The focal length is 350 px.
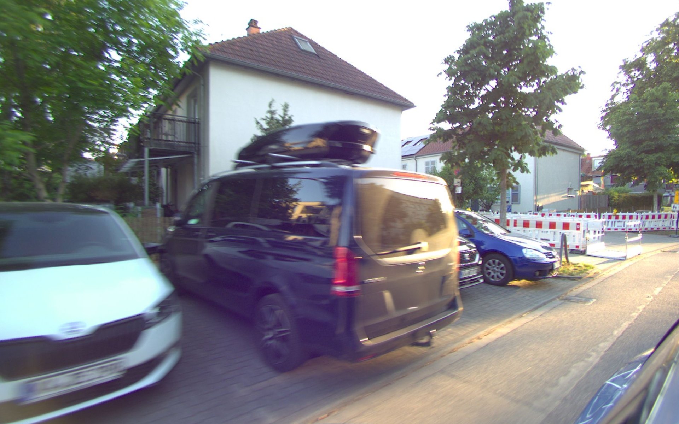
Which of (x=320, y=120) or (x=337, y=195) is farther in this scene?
(x=320, y=120)

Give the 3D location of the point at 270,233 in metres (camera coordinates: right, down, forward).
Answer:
(-0.61, 0.24, 3.34)

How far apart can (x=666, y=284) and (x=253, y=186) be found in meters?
8.28

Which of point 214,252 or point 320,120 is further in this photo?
point 214,252

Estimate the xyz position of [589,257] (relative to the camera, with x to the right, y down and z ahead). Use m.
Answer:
(7.65, 1.43, 10.55)

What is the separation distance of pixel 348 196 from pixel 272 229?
3.19 ft

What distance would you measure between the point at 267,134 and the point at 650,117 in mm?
23531

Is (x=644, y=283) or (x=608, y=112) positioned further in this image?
(x=608, y=112)

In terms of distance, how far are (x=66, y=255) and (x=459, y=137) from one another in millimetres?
9867

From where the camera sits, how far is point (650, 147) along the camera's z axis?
20.4 m

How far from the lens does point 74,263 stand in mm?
2978

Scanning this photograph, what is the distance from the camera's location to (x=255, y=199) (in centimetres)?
373

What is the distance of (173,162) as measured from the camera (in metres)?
14.6

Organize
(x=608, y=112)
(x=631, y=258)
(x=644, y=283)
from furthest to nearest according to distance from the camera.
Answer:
(x=608, y=112) > (x=631, y=258) > (x=644, y=283)

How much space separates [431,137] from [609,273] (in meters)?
5.44

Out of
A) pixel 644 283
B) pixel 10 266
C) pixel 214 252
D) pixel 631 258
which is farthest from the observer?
pixel 631 258

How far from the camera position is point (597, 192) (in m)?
35.3

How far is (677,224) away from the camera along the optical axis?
65.8 ft

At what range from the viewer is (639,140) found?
20.4 m

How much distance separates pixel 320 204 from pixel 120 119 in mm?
8487

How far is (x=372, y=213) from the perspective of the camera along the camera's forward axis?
2.79 metres

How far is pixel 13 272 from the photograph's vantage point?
2640 mm

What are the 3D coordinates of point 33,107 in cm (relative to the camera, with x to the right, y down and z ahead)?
(-798, -256, 928)
